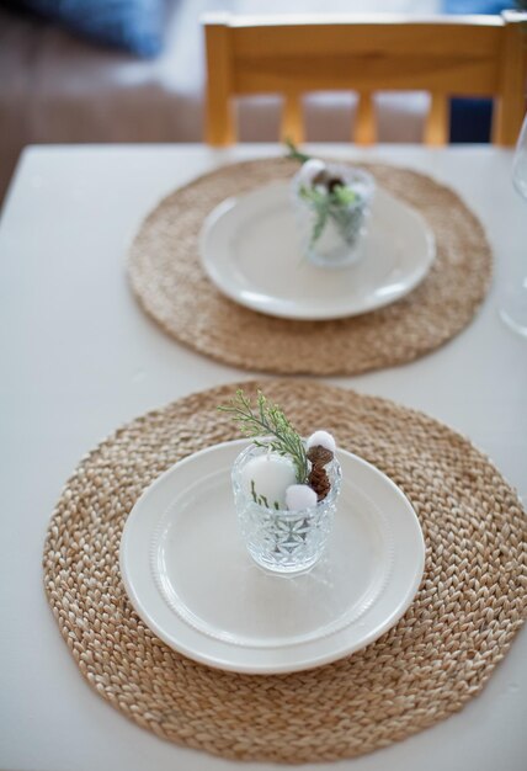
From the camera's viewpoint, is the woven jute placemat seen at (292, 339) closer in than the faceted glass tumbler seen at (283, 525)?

no

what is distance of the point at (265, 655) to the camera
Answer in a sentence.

In this image, the depth of the point at (265, 655) is roughly 1.13m.

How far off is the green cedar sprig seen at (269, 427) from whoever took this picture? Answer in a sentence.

Looking through the camera, the green cedar sprig seen at (269, 427) is about 1.18m away.

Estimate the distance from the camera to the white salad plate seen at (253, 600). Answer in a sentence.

In camera coordinates, the white salad plate seen at (253, 600) has a depth of 1.18m.

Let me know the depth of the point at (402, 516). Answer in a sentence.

Measured from the camera, the point at (402, 516) is 1.23m away.

